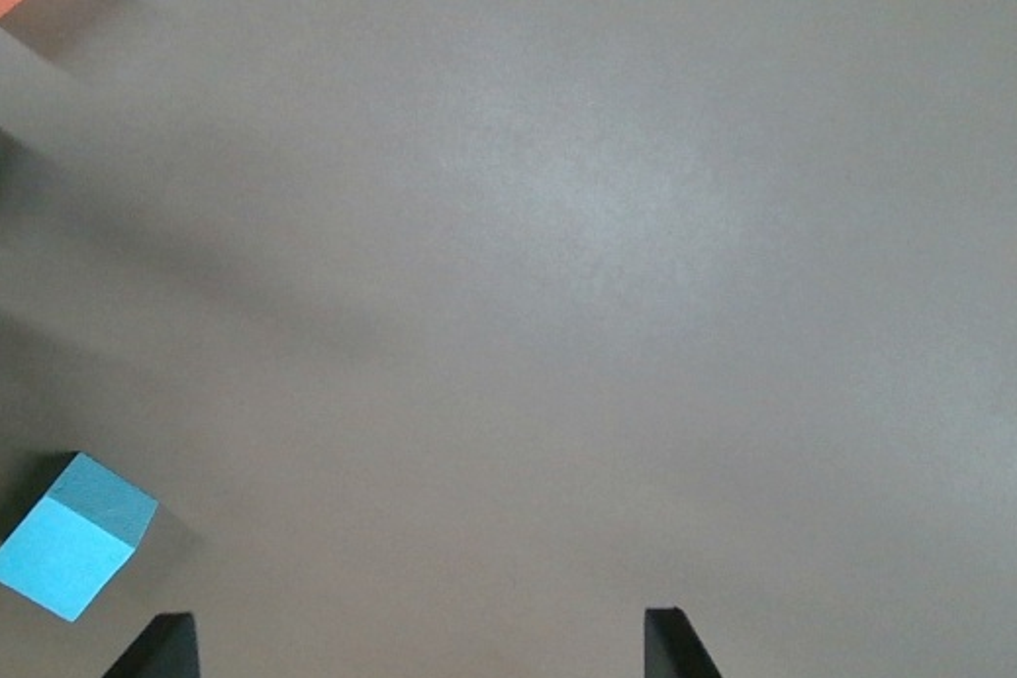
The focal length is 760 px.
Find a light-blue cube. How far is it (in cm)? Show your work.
Position in the image: (83, 530)
Edges: (35, 508), (113, 573)
Apparent size = √((113 − 35)² + (573 − 508)²) = 102 px
True size ≈ 5.7 cm
Distance from the camera = focal length × true size / apparent size = 760 × 5.7 / 102 = 42.5 cm
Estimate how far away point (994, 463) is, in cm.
58.0
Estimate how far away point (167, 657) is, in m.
0.133
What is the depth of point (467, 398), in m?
0.503
